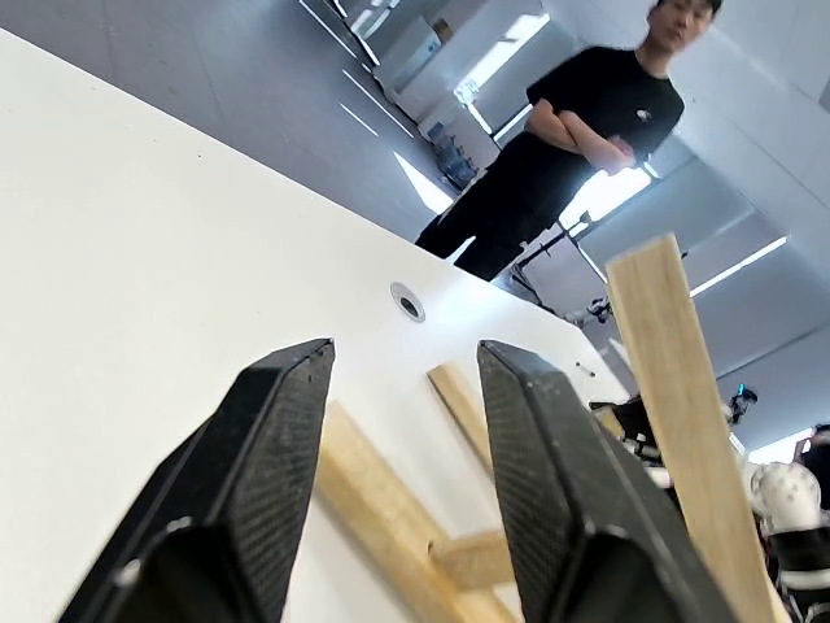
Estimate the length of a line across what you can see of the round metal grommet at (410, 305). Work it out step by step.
Actual span ≈ 6.1 cm
Edge pixels: (391, 286), (424, 319)
Span in pixels = sqrt((424 - 391)^2 + (319 - 286)^2) = 47 px
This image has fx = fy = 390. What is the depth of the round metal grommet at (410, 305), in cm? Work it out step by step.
Depth = focal length * actual span / span in pixels = 390 * 6.1 / 47 = 50.6 cm
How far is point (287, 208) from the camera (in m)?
0.429
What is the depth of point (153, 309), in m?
0.236
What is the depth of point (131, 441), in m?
0.184
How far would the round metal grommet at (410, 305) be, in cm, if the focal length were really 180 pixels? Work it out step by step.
Depth = focal length * actual span / span in pixels = 180 * 6.1 / 47 = 23.4 cm
